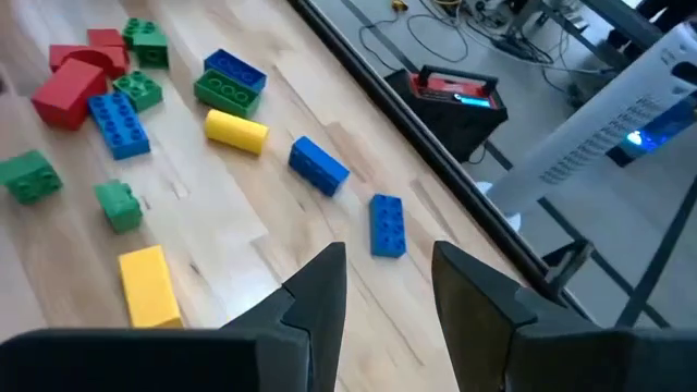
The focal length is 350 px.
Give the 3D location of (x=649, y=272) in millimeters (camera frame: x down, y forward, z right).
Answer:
(400, 1871, 1582)

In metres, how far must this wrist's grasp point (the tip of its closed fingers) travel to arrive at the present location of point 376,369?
0.240

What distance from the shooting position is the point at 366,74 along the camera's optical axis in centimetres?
49.4

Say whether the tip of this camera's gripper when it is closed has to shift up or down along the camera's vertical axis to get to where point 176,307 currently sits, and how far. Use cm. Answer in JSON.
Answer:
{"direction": "down", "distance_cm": 6.2}

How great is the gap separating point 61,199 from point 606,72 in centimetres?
356.6

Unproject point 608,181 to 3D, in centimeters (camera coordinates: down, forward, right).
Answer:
(-10.5, 222.5, 161.7)

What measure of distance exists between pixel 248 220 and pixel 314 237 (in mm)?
66

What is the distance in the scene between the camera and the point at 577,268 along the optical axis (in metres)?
0.399

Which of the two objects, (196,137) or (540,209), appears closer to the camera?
(196,137)

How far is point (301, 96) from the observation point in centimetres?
45.3

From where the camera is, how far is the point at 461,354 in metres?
0.082

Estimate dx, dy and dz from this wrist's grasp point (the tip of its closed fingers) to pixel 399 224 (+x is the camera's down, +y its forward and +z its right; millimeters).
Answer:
(10, 260, 37)

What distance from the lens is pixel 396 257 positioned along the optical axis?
37.4 cm

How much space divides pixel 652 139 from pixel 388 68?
6.107ft

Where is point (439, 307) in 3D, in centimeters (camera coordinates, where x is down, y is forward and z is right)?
(3.0, 9.7, 2.4)

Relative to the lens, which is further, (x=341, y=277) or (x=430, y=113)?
(x=430, y=113)

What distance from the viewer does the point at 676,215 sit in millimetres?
2255

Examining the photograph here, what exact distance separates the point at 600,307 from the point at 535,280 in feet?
5.265

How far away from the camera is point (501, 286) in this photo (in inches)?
2.93

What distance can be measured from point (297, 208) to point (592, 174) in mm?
2418

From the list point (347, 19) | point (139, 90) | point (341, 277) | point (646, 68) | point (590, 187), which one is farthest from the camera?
point (347, 19)

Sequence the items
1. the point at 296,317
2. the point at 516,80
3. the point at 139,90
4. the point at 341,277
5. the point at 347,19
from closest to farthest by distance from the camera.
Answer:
the point at 296,317, the point at 341,277, the point at 139,90, the point at 347,19, the point at 516,80

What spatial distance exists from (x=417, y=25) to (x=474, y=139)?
138.2 centimetres

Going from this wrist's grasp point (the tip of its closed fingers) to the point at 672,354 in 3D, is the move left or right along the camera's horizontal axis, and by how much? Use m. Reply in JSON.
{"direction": "right", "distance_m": 0.020}

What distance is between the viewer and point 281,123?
41.9cm

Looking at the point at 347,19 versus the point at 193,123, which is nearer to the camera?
the point at 193,123

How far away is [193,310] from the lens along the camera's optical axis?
286 mm
